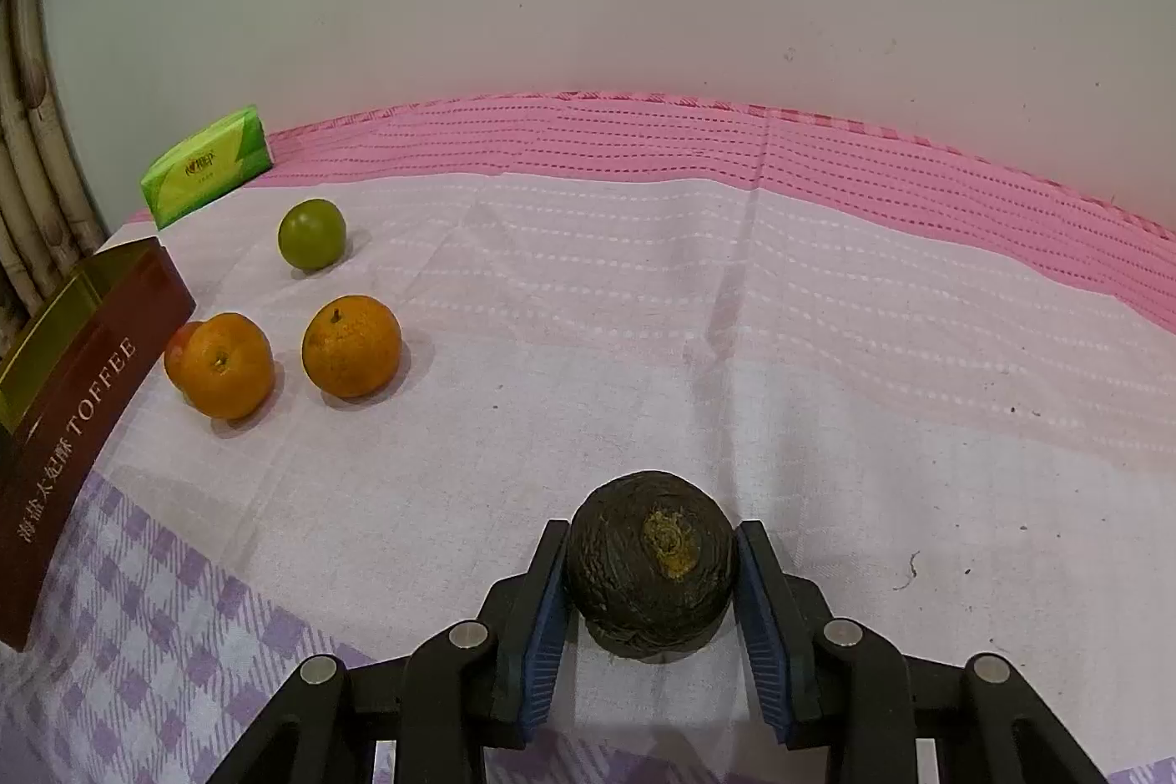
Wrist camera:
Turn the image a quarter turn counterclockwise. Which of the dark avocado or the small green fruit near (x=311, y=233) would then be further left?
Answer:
the small green fruit
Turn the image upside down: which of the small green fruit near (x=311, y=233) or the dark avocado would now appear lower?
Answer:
the small green fruit
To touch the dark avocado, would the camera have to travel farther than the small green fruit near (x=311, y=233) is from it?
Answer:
no
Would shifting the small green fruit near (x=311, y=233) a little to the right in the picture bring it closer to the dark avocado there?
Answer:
yes
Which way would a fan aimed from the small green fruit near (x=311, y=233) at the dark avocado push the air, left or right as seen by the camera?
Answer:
right
